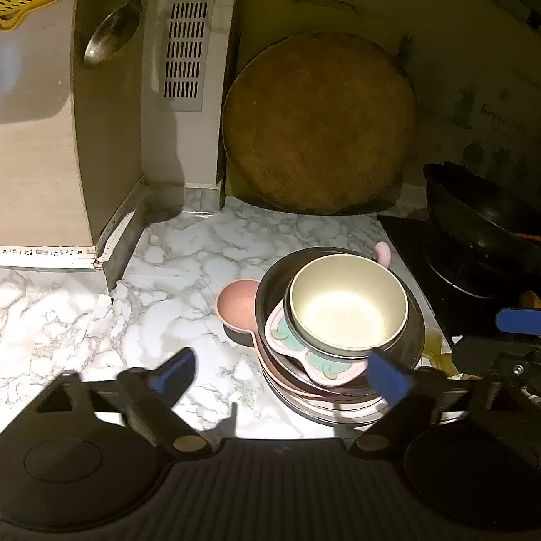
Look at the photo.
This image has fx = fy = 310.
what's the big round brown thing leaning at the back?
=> It looks like a large round wooden board.
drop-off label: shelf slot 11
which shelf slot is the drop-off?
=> Slot 11
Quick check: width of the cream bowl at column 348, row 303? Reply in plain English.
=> Approximately 11.6 centimetres.
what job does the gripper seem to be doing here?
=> It seems to be stacking or unstacking dishes on the kitchen counter.
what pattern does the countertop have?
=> It has a white and grey marble-like veined pattern.
